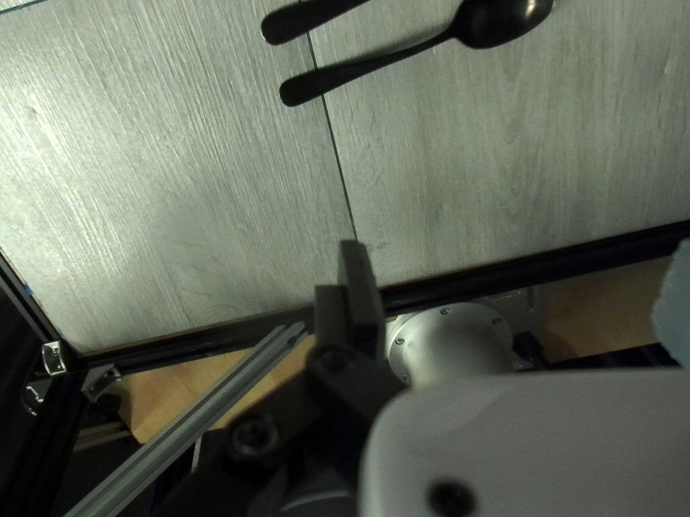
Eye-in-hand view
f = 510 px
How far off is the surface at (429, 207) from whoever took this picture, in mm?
I'd estimate 453 mm.
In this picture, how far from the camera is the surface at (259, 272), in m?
0.477 m or so.
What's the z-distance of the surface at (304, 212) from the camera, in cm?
It's about 44.4 cm away.
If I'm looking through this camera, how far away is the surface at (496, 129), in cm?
Close to 41.9 cm.
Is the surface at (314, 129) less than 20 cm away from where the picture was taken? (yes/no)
no
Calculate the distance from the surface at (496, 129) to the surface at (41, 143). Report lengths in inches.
Somewhere around 14.1 in.
